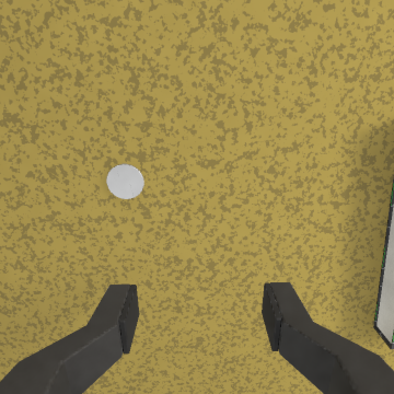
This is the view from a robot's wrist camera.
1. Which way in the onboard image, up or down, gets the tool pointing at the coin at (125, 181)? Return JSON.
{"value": "up"}
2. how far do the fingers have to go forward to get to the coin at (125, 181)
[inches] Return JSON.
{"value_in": 2.6}
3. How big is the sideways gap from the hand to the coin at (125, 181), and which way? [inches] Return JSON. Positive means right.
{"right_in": -1.8}
